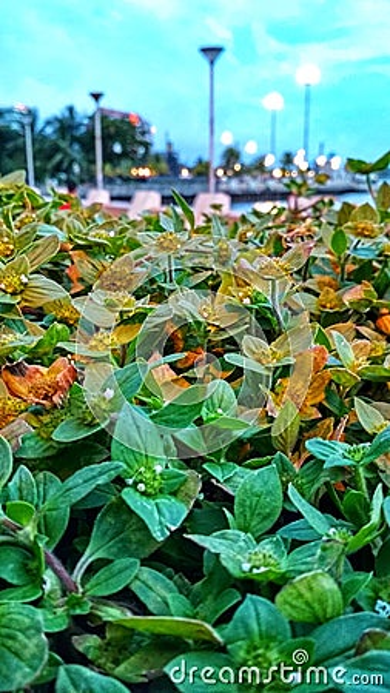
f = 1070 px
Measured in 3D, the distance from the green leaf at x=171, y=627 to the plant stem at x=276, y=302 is 0.310 meters.
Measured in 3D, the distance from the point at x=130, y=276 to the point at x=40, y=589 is 0.333 meters.
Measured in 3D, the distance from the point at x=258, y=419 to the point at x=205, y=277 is 0.232 meters.
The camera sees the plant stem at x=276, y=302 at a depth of 0.768 meters.
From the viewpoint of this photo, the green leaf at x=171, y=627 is 0.517 meters away.
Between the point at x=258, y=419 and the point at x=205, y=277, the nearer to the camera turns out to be the point at x=258, y=419.
